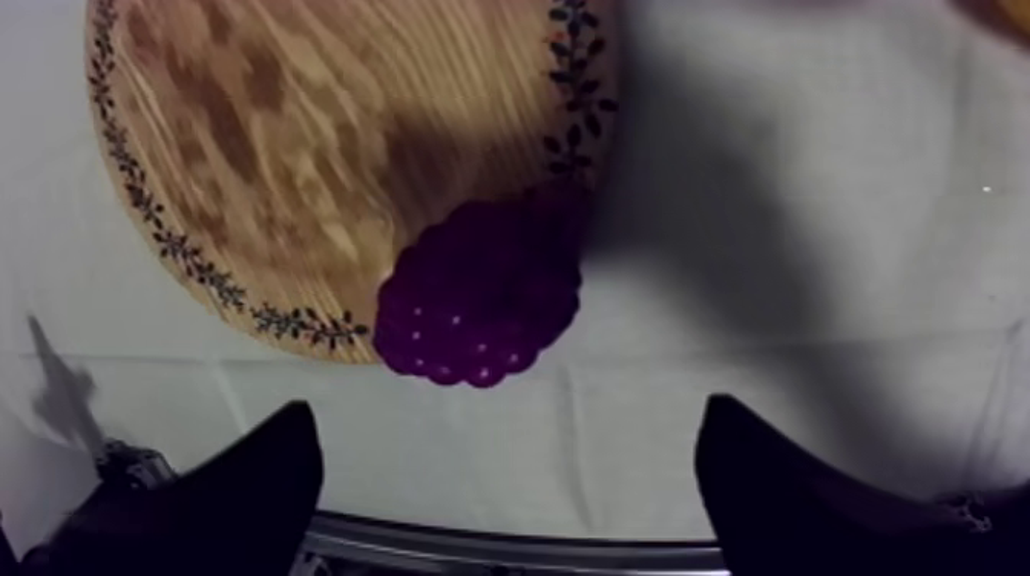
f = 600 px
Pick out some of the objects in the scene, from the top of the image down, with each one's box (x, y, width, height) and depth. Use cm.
- round wooden board: [86, 0, 532, 363]; 26.6 cm
- purple toy grape bunch: [374, 179, 212, 209]; 20.0 cm

